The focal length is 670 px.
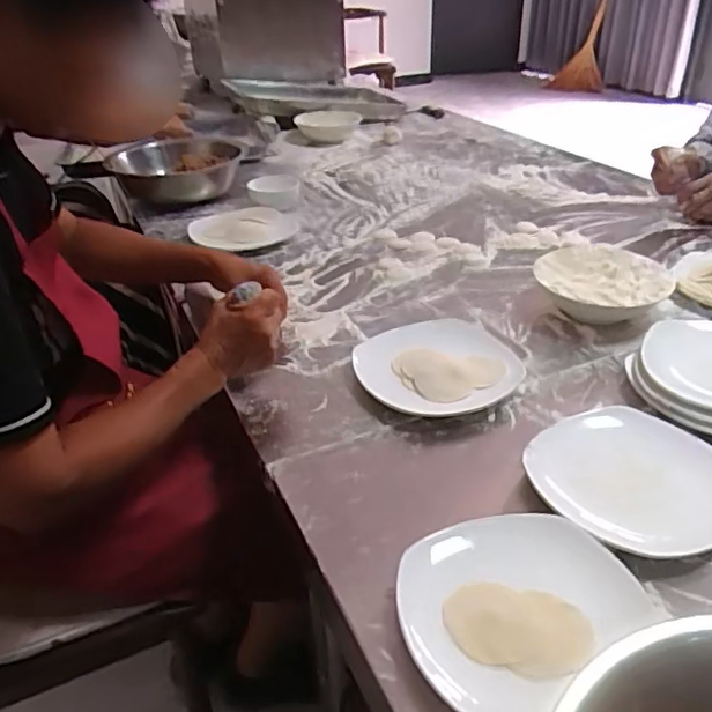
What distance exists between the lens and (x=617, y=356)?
0.788 metres

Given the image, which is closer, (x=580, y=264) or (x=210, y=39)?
(x=580, y=264)

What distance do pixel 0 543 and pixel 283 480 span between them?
0.253 m

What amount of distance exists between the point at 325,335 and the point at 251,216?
448mm

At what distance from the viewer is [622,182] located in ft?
4.273

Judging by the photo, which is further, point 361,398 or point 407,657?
point 361,398

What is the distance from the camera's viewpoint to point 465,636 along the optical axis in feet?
1.577

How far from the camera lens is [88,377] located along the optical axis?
62.7cm

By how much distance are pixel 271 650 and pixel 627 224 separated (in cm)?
90.6

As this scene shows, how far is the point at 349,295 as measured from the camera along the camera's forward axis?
953mm

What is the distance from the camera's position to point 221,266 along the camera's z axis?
84.0 cm

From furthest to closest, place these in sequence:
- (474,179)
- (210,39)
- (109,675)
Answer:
1. (210,39)
2. (474,179)
3. (109,675)

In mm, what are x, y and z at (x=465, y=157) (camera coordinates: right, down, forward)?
(245, -445, 1495)

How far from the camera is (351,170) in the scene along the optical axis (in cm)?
140.9

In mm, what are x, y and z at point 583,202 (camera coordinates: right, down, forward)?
(419, -283, 1230)

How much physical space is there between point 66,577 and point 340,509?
0.273 metres

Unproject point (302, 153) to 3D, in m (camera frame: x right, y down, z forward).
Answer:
(-0.131, -0.495, 1.625)

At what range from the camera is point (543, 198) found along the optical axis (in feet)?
4.132

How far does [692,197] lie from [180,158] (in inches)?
37.85

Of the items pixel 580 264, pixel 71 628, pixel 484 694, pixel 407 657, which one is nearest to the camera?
pixel 484 694

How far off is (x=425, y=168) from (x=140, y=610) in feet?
3.398

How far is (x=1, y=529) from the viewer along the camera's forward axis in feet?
1.889

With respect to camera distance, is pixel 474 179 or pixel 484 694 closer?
pixel 484 694
